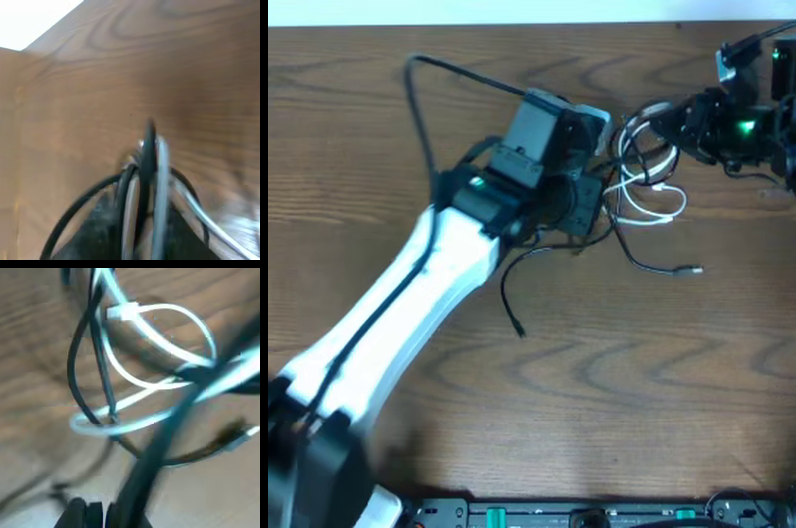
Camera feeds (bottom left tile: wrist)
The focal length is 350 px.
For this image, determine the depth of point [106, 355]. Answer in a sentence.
In this image, the depth of point [106, 355] is roughly 29.0cm.
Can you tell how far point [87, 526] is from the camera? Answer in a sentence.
Seen from the camera, point [87, 526] lies at a depth of 7.9cm.
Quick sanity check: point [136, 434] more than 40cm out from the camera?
no
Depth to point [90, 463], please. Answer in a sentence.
The scene depth at point [90, 463] is 27.3cm.
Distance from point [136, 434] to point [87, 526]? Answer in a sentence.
The vector from point [87, 526] to point [136, 434] has a length of 20.9cm.
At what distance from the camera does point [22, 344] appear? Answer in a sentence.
Point [22, 344] has a depth from the camera of 27.1cm.
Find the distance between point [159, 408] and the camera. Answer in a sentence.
The photo places point [159, 408] at a depth of 29.7cm.
